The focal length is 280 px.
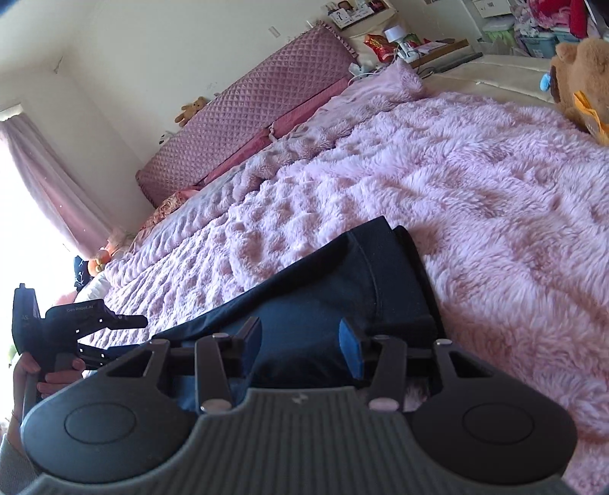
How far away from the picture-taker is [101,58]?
168.4 cm

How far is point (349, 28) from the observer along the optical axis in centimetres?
146.4

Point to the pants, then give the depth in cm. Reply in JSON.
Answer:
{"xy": [342, 274], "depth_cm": 23.2}

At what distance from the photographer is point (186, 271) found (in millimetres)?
665

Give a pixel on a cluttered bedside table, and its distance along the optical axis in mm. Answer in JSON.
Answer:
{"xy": [402, 45], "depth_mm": 1068}

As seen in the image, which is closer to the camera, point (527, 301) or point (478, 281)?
point (527, 301)

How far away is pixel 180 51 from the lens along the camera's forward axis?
174.6cm

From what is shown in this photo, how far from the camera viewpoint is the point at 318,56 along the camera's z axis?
1.57 meters

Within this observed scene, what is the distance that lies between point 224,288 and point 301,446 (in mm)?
412

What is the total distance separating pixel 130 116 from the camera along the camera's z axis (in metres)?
2.06

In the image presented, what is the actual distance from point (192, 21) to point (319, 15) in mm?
1010

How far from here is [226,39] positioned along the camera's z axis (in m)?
1.70

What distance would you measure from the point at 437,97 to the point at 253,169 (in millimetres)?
557

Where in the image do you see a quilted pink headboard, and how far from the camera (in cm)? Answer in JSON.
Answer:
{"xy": [248, 113], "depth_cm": 182.1}

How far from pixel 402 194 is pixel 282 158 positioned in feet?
1.82

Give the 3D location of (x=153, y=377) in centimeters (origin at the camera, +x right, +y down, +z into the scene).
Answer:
(-3.9, 3.2, 6.3)

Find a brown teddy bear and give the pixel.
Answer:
(581,77)

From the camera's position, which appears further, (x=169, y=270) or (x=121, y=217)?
(x=121, y=217)

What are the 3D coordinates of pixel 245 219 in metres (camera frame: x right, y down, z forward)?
(-0.122, -0.080, 0.625)

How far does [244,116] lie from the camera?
1.83 m

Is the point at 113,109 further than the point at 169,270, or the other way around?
the point at 113,109
